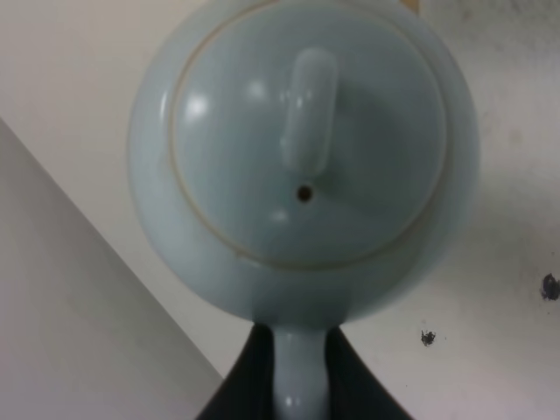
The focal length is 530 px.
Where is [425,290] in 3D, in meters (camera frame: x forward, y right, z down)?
(0.252, 0.067, 0.037)

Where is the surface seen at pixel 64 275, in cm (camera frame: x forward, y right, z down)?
(41.9, -17.3, 4.9)

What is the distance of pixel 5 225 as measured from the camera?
0.411 metres

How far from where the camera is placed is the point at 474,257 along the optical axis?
0.745 feet

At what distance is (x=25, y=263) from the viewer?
1.346 ft

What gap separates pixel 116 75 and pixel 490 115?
0.666 ft

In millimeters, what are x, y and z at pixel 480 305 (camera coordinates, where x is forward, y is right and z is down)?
(238, 87, 41)

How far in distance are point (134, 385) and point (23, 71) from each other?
0.243 metres

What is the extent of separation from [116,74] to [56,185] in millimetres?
147

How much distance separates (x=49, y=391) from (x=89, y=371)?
0.030m

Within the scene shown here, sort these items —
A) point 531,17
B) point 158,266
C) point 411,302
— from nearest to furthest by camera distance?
point 531,17 < point 411,302 < point 158,266

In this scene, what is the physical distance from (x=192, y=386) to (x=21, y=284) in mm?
153

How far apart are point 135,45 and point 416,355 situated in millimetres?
218

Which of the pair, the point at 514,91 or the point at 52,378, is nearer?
the point at 514,91

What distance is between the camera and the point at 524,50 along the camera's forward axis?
6.89 inches

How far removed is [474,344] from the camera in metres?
0.252

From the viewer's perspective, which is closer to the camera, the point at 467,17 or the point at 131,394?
the point at 467,17

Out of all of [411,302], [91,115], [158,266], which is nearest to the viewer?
[411,302]

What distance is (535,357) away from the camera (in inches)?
9.31

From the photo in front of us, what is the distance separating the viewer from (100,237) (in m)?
0.409

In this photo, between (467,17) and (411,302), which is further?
(411,302)

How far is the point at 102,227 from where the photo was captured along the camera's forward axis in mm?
398

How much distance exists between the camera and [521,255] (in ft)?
0.704
